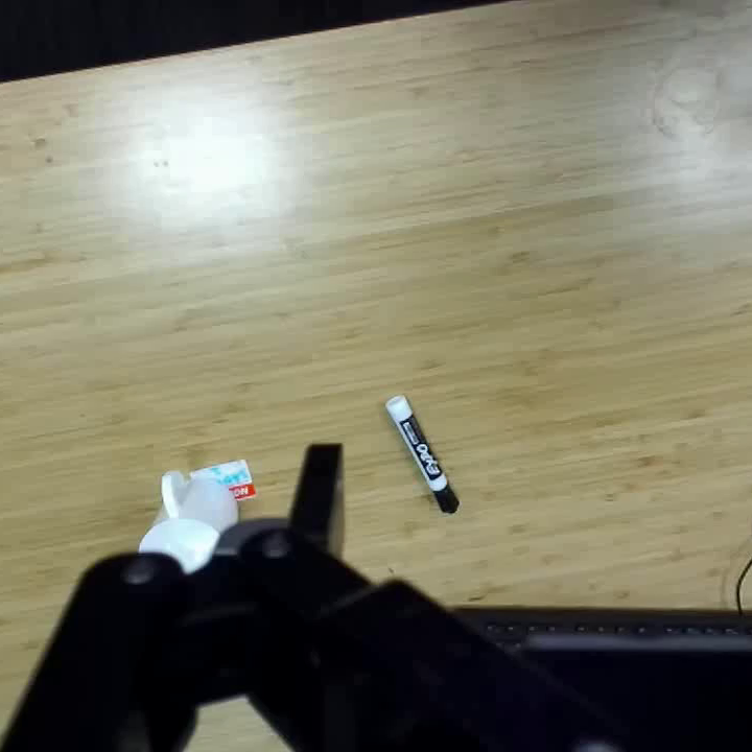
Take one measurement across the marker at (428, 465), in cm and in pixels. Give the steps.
Actual size ≈ 11.8 cm
Opposite edges: (393, 398), (453, 512)
Size in pixels = √((453 - 393)² + (512 - 398)²) = 129 px
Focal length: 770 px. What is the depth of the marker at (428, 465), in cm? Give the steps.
Depth = focal length · actual size / size in pixels = 770 · 11.8 / 129 = 70.4 cm
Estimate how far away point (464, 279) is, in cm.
63.6
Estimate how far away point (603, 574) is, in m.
0.744
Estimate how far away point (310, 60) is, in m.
0.572
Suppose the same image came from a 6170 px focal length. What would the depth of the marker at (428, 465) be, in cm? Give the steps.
Depth = focal length · actual size / size in pixels = 6170 · 11.8 / 129 = 564.4 cm
